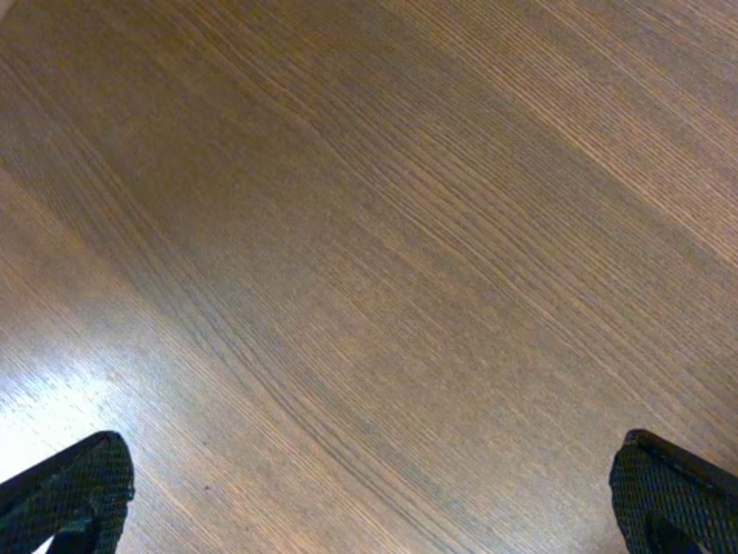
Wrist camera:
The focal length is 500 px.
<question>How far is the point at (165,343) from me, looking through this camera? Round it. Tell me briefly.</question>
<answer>Around 37 centimetres.</answer>
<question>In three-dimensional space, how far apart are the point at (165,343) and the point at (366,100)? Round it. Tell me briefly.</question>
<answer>About 23 centimetres, straight-line.</answer>
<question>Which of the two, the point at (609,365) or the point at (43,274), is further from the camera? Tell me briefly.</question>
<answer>The point at (43,274), by depth.</answer>
